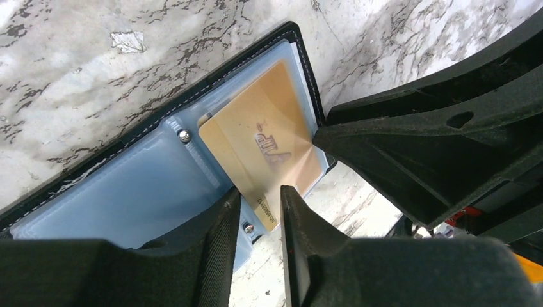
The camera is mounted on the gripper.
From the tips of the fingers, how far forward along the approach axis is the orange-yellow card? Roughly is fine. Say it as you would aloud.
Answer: two centimetres
